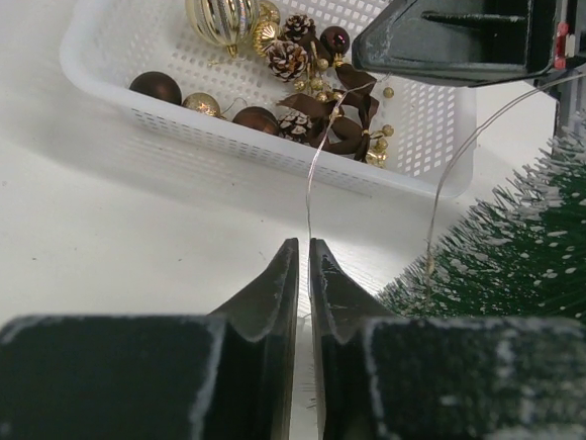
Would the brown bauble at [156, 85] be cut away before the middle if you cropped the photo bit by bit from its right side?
No.
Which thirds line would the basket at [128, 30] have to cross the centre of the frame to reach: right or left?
Right.
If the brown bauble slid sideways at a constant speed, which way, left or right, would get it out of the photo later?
Right.
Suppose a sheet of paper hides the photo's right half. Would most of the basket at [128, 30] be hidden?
No.
